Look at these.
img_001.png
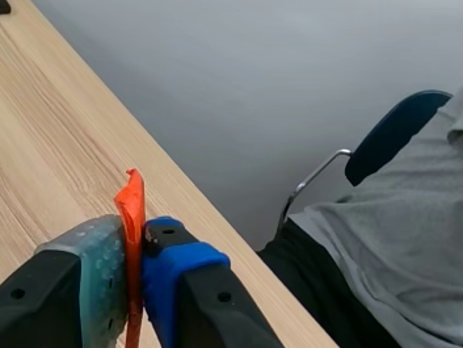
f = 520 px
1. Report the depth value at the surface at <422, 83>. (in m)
0.975 metres from the camera.
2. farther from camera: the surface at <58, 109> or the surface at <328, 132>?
The surface at <328, 132>, it's more distant.
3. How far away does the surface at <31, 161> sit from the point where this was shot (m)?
Looks like 0.571 metres.
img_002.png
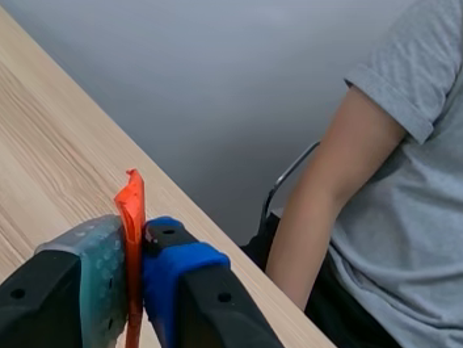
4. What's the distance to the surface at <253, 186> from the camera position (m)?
That's 1.155 metres.
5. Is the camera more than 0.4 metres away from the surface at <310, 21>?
Yes.
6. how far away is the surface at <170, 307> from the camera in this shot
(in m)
Around 0.102 metres.
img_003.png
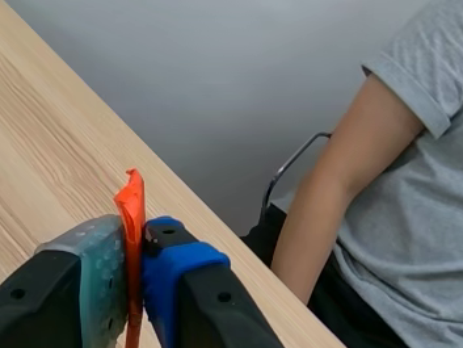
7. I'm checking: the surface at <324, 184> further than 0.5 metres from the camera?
Yes.
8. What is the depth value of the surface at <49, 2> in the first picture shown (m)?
It's 0.876 metres away.
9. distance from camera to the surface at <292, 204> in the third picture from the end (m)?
Somewhere near 1.045 metres.
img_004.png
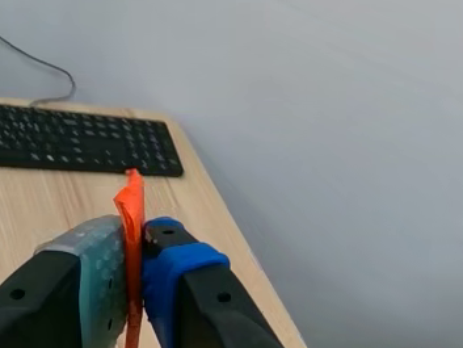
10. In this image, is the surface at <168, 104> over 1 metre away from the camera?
No.
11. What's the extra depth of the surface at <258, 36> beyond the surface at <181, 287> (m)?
Looks like 0.661 metres.
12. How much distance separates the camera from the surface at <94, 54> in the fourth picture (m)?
The surface at <94, 54> in the fourth picture sits about 0.836 metres away.
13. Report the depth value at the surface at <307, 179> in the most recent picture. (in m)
It's 0.834 metres away.
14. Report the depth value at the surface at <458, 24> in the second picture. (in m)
About 0.690 metres from the camera.
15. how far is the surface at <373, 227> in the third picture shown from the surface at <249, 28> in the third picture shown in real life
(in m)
About 0.404 metres apart.
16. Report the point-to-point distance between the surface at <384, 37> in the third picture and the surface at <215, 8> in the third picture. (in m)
It comes to 0.299 metres.
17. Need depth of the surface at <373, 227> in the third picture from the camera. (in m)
It's 0.773 metres away.
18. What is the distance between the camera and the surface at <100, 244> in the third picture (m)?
I'd say 0.106 metres.
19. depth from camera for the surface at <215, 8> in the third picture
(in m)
Its depth is about 0.896 metres.
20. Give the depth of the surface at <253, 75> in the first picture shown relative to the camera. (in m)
About 0.971 metres from the camera.
